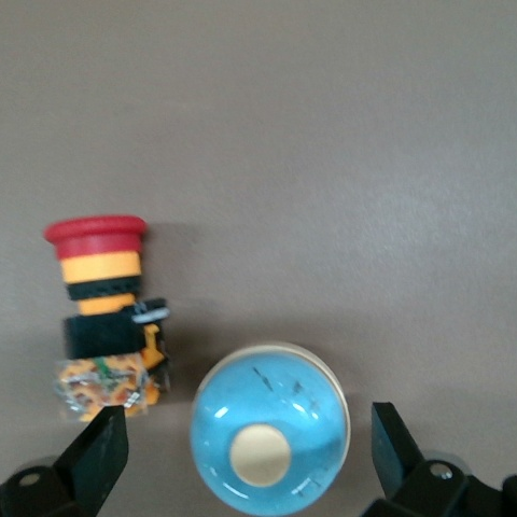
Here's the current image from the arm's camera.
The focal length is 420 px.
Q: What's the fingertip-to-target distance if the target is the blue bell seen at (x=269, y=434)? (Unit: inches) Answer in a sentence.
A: The blue bell seen at (x=269, y=434) sits 0.9 in from the gripper's fingertips.
